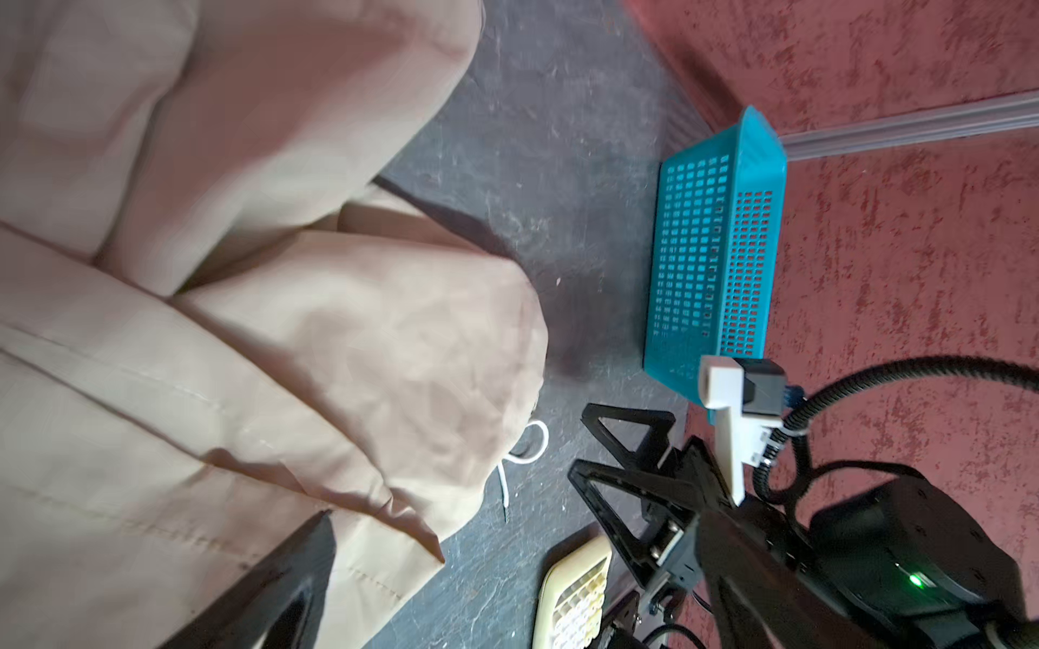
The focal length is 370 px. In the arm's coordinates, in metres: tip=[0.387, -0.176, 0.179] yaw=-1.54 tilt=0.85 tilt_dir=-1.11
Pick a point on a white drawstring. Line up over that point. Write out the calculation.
White drawstring: pixel (525, 458)
Going straight down, the gripper lands at: (337, 411)
Gap right in the picture ≈ 0.191 m
Gap up in the picture ≈ -0.114 m
Picture right, in the arm's axes = (cos(yaw), sin(yaw)) = (cos(-1.54), sin(-1.54)) = (0.031, -1.000)
Picture up, in the arm's axes = (-sin(yaw), cos(yaw)) = (1.000, 0.031)
Move = gap right × picture right + gap up × picture up = 0.191 × (0.031, -1.000) + (-0.114) × (1.000, 0.031) = (-0.108, -0.195) m
Goal = tip + move = (0.387, -0.176) + (-0.108, -0.195) = (0.279, -0.371) m
Distance to move = √((-0.108)² + (-0.195)²) = 0.223 m
Lined up before moving (within 0.02 m)? 0.223 ≥ 0.02, so no
